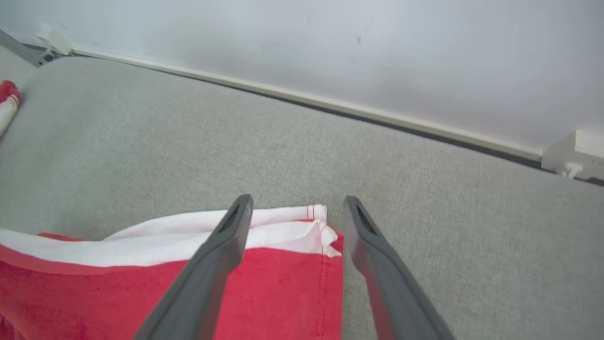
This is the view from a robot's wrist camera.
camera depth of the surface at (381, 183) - 221 mm
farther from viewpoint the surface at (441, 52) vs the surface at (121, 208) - the surface at (441, 52)
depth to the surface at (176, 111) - 286 mm
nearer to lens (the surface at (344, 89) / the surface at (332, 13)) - the surface at (332, 13)
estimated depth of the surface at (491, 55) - 315 mm
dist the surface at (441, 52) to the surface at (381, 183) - 266 mm
